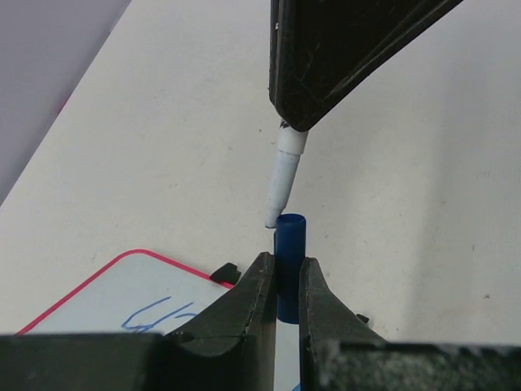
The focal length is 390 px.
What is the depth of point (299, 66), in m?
0.11
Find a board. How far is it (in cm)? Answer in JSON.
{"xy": [144, 293], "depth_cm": 39.6}
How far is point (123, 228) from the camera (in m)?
0.50
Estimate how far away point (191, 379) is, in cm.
4.5
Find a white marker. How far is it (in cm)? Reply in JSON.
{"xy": [290, 146], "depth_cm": 13.0}
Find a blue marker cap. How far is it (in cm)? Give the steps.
Position in the image: (290, 223)
Opposite edges: (289, 214), (289, 322)
Size in pixels = 322 - 214 = 108 px
True size ~ 4.1 cm
Depth = focal length * true size / size in pixels = 390 * 4.1 / 108 = 14.8 cm
